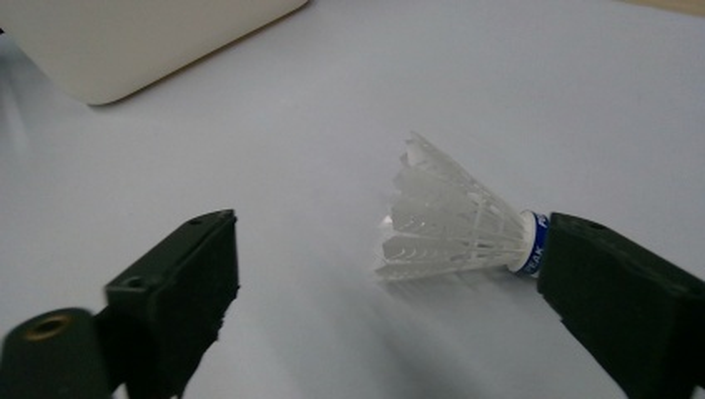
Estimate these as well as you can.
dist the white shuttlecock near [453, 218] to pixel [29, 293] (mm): 220
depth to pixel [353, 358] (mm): 148
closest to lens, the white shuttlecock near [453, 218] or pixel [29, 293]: white shuttlecock near [453, 218]
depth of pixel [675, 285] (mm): 61
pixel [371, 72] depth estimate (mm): 271
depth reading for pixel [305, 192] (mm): 206
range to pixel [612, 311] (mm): 72
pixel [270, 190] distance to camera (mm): 211
